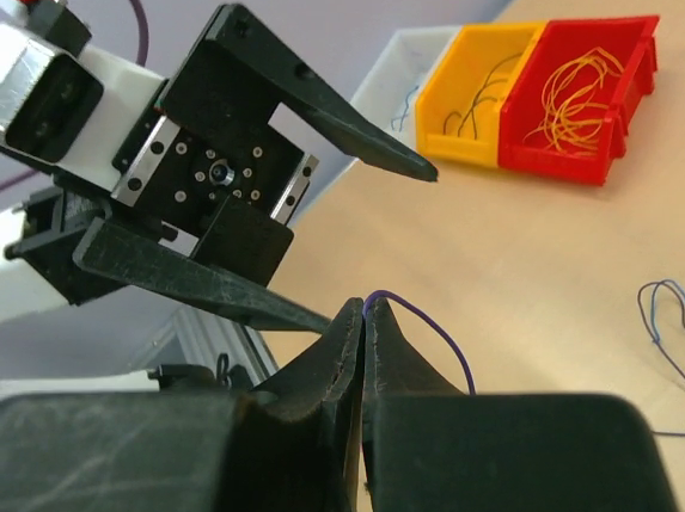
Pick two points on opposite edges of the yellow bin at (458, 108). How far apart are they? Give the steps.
Real span ≈ 18.4 cm
Edges: (448, 159), (494, 24)
Span in the image = sqrt((494 - 448)^2 + (159 - 24)^2) = 143 px
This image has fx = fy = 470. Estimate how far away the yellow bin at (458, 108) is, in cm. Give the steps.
Distance from the camera = focal length * real span / span in the image = 470 * 18.4 / 143 = 60.5 cm
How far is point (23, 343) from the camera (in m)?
0.673
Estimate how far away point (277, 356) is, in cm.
61.3
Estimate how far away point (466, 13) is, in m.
0.760
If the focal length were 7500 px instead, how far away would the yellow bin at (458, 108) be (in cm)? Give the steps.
Distance from the camera = focal length * real span / span in the image = 7500 * 18.4 / 143 = 965.0 cm
